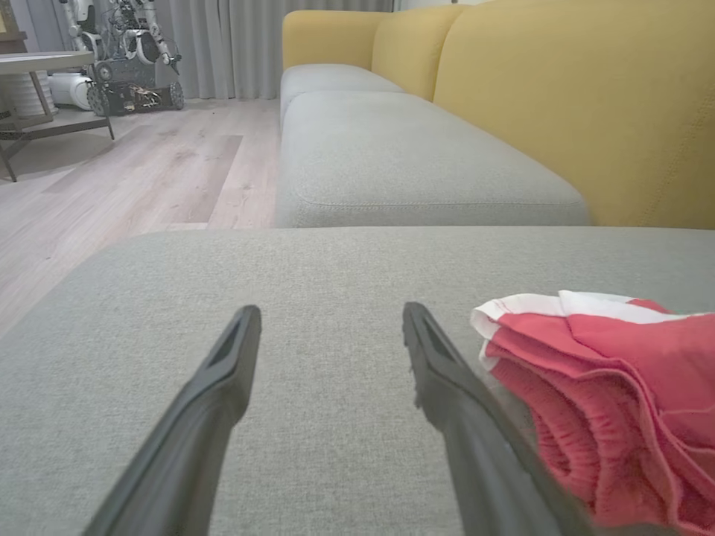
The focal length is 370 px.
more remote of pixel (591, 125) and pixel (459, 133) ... pixel (459, 133)
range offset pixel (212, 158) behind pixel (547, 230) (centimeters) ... 134
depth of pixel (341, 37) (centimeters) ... 249
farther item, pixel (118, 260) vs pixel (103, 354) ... pixel (118, 260)
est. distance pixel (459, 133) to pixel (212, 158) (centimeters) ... 135
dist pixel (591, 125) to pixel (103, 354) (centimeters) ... 87
